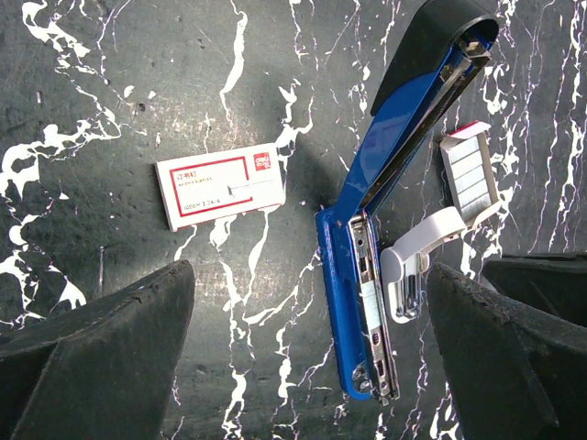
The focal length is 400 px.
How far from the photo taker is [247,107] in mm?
244

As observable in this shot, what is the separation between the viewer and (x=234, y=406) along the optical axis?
0.873 feet

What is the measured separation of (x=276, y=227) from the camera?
0.262 m

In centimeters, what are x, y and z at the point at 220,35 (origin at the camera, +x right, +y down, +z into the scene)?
(-4.2, -10.7, 23.3)

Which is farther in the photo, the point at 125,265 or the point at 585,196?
the point at 585,196

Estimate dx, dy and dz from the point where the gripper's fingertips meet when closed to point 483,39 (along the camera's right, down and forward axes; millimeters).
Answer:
(68, -89, 1)

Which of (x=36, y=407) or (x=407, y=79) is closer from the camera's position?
(x=36, y=407)

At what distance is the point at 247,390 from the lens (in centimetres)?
26.9

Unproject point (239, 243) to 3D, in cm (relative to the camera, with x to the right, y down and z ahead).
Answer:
(-3.3, 1.5, 25.4)

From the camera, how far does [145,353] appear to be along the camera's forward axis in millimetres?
109

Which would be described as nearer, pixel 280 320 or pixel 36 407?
pixel 36 407

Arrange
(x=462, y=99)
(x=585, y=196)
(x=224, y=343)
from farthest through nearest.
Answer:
(x=585, y=196)
(x=462, y=99)
(x=224, y=343)

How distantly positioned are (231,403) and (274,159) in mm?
163

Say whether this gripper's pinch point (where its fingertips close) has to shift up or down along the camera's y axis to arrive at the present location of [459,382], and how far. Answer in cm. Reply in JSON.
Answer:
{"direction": "down", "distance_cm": 2.8}

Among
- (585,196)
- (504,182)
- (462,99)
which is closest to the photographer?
(462,99)

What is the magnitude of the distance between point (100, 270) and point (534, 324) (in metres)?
0.211

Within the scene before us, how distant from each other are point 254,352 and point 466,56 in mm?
214

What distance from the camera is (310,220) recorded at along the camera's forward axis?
0.892ft

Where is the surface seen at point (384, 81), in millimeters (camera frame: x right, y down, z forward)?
(42, -64, 181)

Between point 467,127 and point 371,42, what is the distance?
102 millimetres

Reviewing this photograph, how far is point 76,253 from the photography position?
0.711 ft

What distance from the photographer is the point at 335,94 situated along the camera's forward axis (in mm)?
267

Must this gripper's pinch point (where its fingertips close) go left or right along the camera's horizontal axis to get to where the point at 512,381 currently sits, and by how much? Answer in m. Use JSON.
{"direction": "right", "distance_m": 0.041}

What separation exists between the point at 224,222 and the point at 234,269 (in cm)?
3.1

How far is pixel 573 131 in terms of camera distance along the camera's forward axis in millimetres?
382

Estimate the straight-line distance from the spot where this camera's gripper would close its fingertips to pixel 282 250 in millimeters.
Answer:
118

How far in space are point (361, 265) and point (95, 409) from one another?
197 mm
